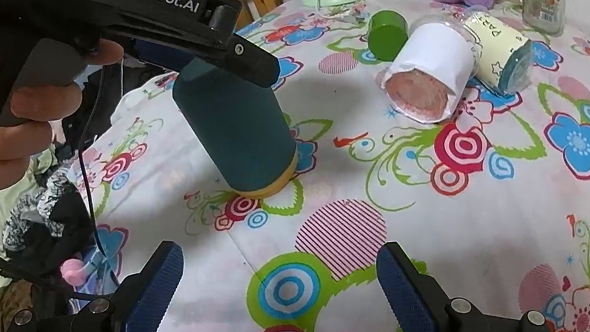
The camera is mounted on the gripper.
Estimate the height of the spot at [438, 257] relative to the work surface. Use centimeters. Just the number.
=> 0.0
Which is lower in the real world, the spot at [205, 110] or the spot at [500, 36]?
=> spot at [500, 36]
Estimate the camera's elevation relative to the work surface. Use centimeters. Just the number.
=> 16.9
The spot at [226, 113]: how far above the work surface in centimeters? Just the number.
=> 8.2
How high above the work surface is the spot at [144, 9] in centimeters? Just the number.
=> 16.3
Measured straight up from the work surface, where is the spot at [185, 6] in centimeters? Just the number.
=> 15.7
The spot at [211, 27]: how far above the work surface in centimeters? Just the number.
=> 14.6
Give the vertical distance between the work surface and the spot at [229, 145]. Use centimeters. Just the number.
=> 5.8
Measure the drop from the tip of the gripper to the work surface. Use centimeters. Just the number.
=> 5.6
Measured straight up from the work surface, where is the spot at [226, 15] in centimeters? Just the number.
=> 14.7
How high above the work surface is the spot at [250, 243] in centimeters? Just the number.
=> 0.0
